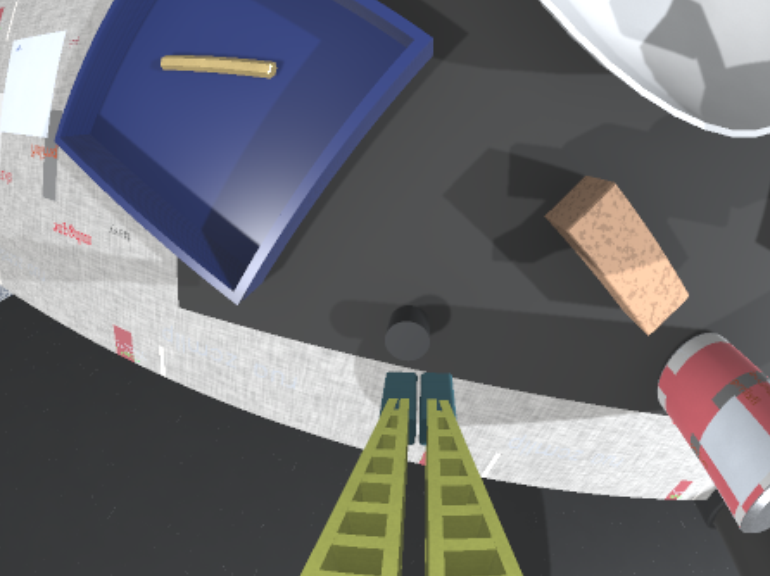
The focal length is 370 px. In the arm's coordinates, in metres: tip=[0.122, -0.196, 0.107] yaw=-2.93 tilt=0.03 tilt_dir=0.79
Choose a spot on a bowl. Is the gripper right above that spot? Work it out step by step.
Bowl: pixel (670, 11)
Spot straight below the gripper: (424, 297)
Error right in the picture ≈ 0.129 m
Error up in the picture ≈ 0.172 m
Picture right, in the arm's axes = (cos(yaw), sin(yaw)) = (cos(-2.93), sin(-2.93)) = (-0.978, -0.210)
Picture up, in the arm's axes = (-sin(yaw), cos(yaw)) = (0.210, -0.978)
Move = error right × picture right + error up × picture up = 0.129 × (-0.978, -0.210) + 0.172 × (0.210, -0.978) = (-0.090, -0.195) m
Goal = tip + move = (0.122, -0.196) + (-0.090, -0.195) = (0.032, -0.391) m
Distance to move = √((-0.090)² + (-0.195)²) = 0.215 m
Lined up (within 0.02 m)? 0.215 ≥ 0.02, so no
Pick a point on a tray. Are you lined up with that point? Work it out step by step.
Tray: pixel (221, 126)
Spot straight below the gripper: (424, 297)
Error right in the picture ≈ -0.106 m
Error up in the picture ≈ 0.095 m
Picture right, in the arm's axes = (cos(yaw), sin(yaw)) = (cos(-2.93), sin(-2.93)) = (-0.978, -0.210)
Picture up, in the arm's axes = (-sin(yaw), cos(yaw)) = (0.210, -0.978)
Move = error right × picture right + error up × picture up = -0.106 × (-0.978, -0.210) + 0.095 × (0.210, -0.978) = (0.124, -0.071) m
Goal = tip + move = (0.122, -0.196) + (0.124, -0.071) = (0.246, -0.267) m
Distance to move = √(0.124² + (-0.071)²) = 0.143 m
Lined up (within 0.02 m)? 0.143 ≥ 0.02, so no
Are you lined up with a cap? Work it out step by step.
Cap: pixel (408, 333)
Spot straight below the gripper: (424, 297)
Error right in the picture ≈ -0.008 m
Error up in the picture ≈ -0.012 m
Picture right, in the arm's axes = (cos(yaw), sin(yaw)) = (cos(-2.93), sin(-2.93)) = (-0.978, -0.210)
Picture up, in the arm's axes = (-sin(yaw), cos(yaw)) = (0.210, -0.978)
Move = error right × picture right + error up × picture up = -0.008 × (-0.978, -0.210) + (-0.012) × (0.210, -0.978) = (0.005, 0.013) m
Goal = tip + move = (0.122, -0.196) + (0.005, 0.013) = (0.127, -0.183) m
Distance to move = √(0.005² + 0.013²) = 0.014 m
Lined up (within 0.02 m)? 0.014 < 0.02, so yes
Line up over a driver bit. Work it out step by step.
Driver bit: pixel (220, 64)
Spot straight below the gripper: (424, 297)
Error right in the picture ≈ -0.103 m
Error up in the picture ≈ 0.127 m
Picture right, in the arm's axes = (cos(yaw), sin(yaw)) = (cos(-2.93), sin(-2.93)) = (-0.978, -0.210)
Picture up, in the arm's axes = (-sin(yaw), cos(yaw)) = (0.210, -0.978)
Move = error right × picture right + error up × picture up = -0.103 × (-0.978, -0.210) + 0.127 × (0.210, -0.978) = (0.127, -0.103) m
Goal = tip + move = (0.122, -0.196) + (0.127, -0.103) = (0.249, -0.299) m
Distance to move = √(0.127² + (-0.103)²) = 0.164 m
Lined up before moving (within 0.02 m)? 0.164 ≥ 0.02, so no
